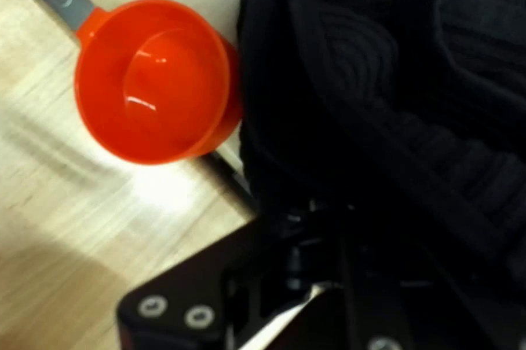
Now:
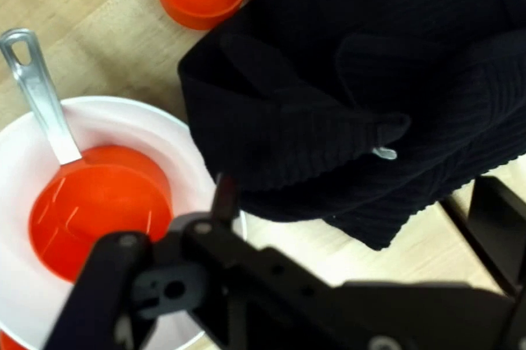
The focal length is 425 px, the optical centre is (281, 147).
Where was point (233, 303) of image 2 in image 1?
on the gripper
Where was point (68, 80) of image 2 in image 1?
out of view
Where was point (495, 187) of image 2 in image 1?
on the gripper
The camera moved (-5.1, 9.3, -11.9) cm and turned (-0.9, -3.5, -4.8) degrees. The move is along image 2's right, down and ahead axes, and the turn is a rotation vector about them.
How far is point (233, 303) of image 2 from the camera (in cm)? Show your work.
Match in image 1: it moves with the camera, so can't triangulate
Depth by eye ≈ 9.6 cm
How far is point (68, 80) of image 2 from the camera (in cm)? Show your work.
Match in image 1: out of view, so can't triangulate
Depth by eye ≈ 32.0 cm
